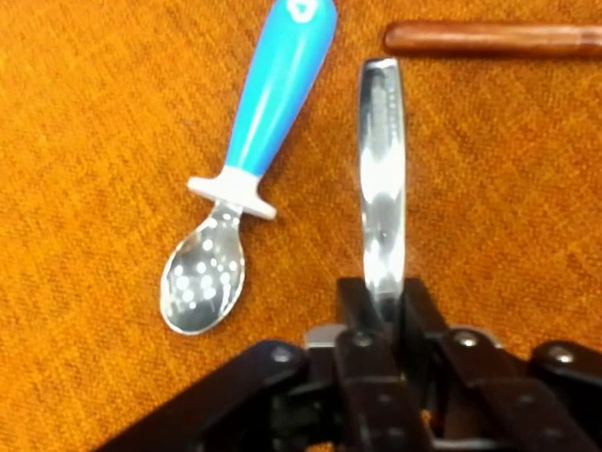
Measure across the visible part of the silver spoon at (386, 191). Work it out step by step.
Actual span ≈ 1.2 cm
Edge pixels: (361, 191), (405, 191)
Apparent span = 405 − 361 = 44 px
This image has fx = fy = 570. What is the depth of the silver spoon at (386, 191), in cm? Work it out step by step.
Depth = focal length × actual span ÷ apparent span = 570 × 1.2 ÷ 44 = 15.5 cm
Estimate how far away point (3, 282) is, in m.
0.215
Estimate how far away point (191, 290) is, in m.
0.187
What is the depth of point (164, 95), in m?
0.213
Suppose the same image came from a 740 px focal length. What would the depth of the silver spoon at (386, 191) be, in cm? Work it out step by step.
Depth = focal length × actual span ÷ apparent span = 740 × 1.2 ÷ 44 = 20.2 cm
